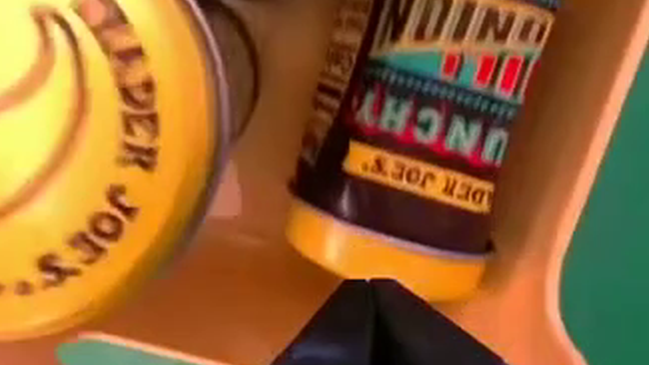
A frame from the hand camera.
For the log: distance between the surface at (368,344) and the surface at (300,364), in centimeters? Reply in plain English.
Roughly 1.0 cm.
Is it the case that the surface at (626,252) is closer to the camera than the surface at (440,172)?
No
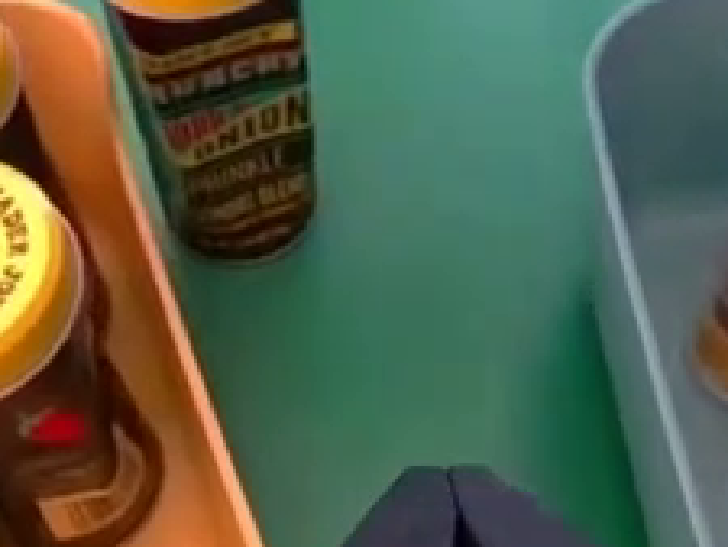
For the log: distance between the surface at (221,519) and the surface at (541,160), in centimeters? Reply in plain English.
Roughly 15.2 cm.
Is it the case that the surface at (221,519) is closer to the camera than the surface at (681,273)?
Yes
